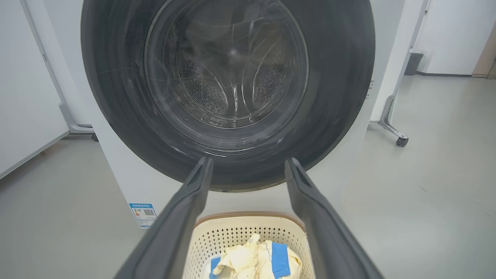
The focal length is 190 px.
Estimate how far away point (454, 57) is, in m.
2.554
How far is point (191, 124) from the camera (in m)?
0.424
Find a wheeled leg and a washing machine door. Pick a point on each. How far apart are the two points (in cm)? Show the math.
Wheeled leg: at (393, 131), depth ~ 105.2 cm
Washing machine door: at (116, 97), depth ~ 33.8 cm
Difference in the image plane ~ 105.7 cm
Depth difference = 105.2 - 33.8 = 71.4 cm
Total distance = sqrt(difference in the image plane**2 + depth difference**2) = sqrt(105.7**2 + 71.4**2) = 127.6 cm
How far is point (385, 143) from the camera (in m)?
1.057
